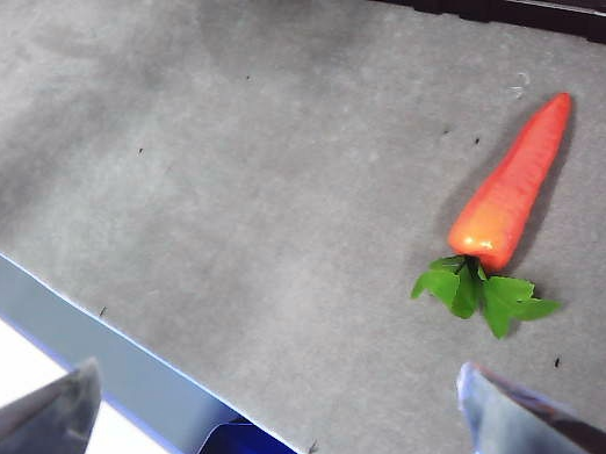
Lining up the fingers on the carrot at (514,187) means moving them 0.146 m right and 0.005 m up.
The forward distance from the fingertips along the gripper's axis to the carrot at (514,187) is 0.214 m.
